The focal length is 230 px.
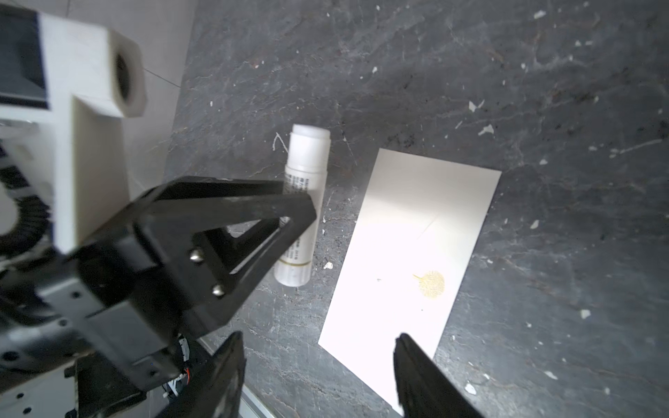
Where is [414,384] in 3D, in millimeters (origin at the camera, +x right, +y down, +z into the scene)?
(29, 51, 73)

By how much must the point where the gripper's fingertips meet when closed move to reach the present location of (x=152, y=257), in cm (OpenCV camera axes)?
(-7.1, -3.1, 0.6)

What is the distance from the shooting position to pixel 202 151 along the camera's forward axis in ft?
1.501

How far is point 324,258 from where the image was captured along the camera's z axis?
28.1cm

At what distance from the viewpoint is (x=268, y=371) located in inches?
12.33

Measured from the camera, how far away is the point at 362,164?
26.3 cm

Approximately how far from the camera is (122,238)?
94mm

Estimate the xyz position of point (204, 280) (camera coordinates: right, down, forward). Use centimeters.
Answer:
(-5.6, 3.3, 11.4)

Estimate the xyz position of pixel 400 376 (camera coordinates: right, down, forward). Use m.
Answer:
(0.029, 0.056, 0.084)

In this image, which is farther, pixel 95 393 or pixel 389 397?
pixel 95 393

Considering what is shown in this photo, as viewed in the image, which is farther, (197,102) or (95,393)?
(197,102)

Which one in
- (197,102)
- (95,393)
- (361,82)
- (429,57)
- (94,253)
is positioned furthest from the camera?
(197,102)

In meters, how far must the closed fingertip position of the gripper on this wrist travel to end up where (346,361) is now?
0.191

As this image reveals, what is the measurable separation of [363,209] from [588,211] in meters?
0.169

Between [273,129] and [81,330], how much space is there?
0.306 m

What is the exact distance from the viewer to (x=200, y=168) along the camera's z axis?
456 mm

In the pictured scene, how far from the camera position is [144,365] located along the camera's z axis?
0.100 metres

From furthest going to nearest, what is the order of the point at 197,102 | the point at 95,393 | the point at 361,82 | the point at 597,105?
the point at 197,102 > the point at 95,393 > the point at 361,82 > the point at 597,105

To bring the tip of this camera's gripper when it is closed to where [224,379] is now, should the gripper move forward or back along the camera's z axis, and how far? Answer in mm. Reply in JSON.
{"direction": "back", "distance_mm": 20}

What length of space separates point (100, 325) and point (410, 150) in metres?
0.248

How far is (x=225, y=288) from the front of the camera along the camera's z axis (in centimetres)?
12.2

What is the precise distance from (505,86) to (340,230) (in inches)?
7.64

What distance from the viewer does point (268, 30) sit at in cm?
37.6

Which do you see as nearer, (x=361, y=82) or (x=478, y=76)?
(x=478, y=76)

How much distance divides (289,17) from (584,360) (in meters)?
0.471

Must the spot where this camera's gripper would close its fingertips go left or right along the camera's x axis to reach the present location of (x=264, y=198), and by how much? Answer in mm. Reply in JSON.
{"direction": "left", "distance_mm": 28}

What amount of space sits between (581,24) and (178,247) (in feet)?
0.994
